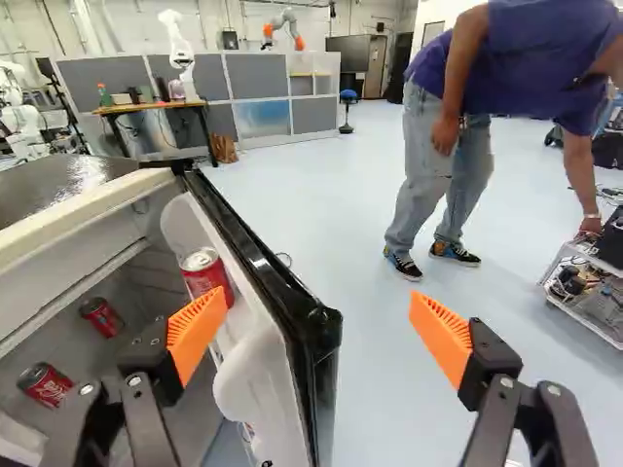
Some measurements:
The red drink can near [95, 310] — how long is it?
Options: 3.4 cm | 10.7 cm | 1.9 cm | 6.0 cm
10.7 cm
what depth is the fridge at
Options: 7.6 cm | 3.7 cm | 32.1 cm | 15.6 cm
32.1 cm
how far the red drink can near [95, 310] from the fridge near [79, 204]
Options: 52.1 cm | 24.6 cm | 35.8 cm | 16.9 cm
35.8 cm
